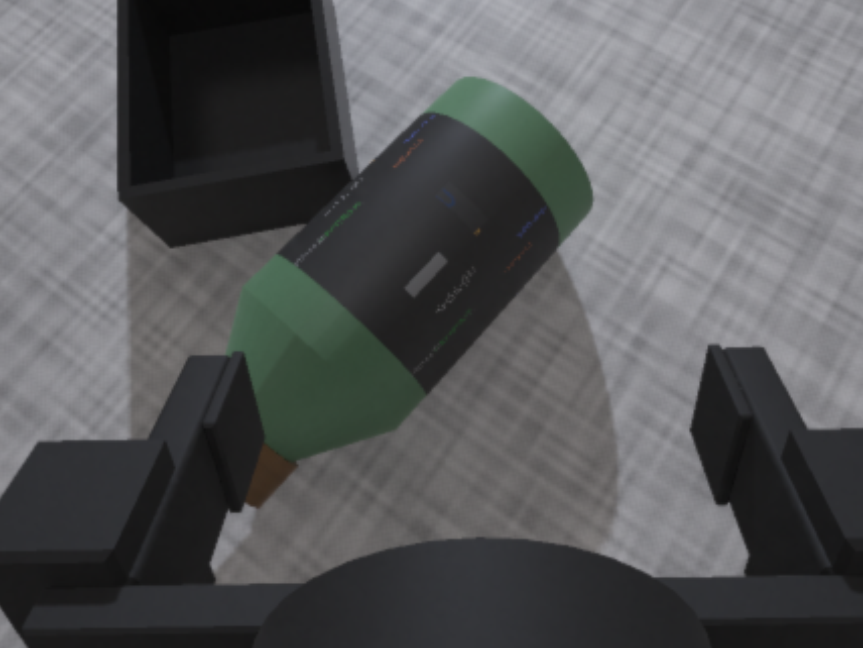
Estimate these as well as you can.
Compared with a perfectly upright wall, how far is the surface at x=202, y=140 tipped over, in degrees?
90 degrees
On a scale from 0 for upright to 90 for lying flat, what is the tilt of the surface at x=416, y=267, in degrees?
67 degrees
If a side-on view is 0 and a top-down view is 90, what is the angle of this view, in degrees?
73 degrees
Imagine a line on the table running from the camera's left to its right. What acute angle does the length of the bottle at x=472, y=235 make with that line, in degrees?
48 degrees
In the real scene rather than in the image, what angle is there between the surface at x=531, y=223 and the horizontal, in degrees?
53 degrees
